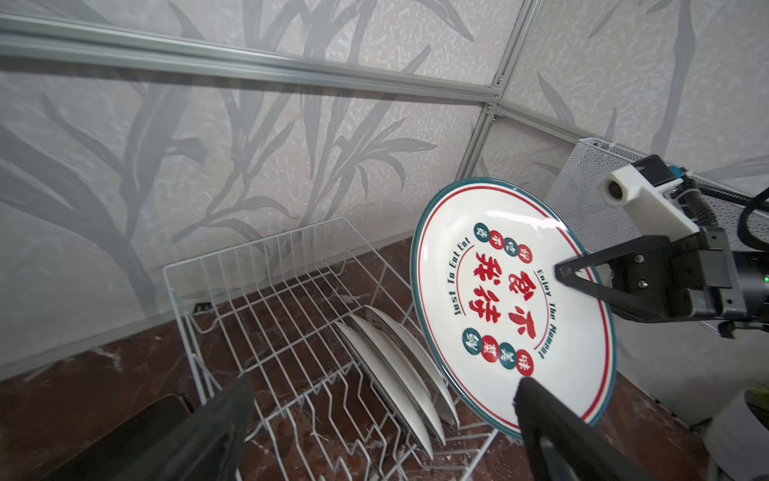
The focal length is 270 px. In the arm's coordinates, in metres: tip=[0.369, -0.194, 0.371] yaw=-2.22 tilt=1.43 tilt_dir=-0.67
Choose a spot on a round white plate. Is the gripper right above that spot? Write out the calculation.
Round white plate: at (512, 308)
Spot straight below the gripper: below the picture
Gap right in the picture ≈ 0.126 m
Gap up in the picture ≈ 0.111 m
Picture right, in the arm's axes = (cos(yaw), sin(yaw)) = (cos(-2.22), sin(-2.22)) = (-0.605, -0.797)
Picture up, in the arm's axes = (-sin(yaw), cos(yaw)) = (0.797, -0.605)
Move = gap right × picture right + gap up × picture up = 0.126 × (-0.605, -0.797) + 0.111 × (0.797, -0.605) = (0.012, -0.168) m
New position = tip + move = (0.369, -0.194) + (0.012, -0.168) = (0.381, -0.362) m
Distance to move = √(0.012² + (-0.168)²) = 0.168 m
Lined up (within 0.02 m)? 0.168 ≥ 0.02, so no
